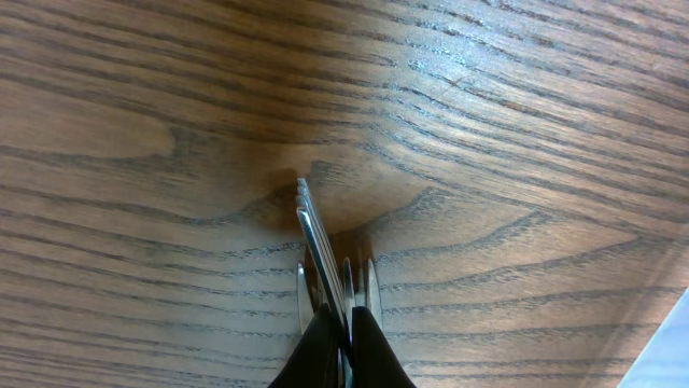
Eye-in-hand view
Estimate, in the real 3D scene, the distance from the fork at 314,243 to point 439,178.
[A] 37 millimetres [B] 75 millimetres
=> A
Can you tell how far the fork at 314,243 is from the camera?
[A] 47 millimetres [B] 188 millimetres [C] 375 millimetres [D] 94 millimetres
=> D
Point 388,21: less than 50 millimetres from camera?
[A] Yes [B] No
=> B
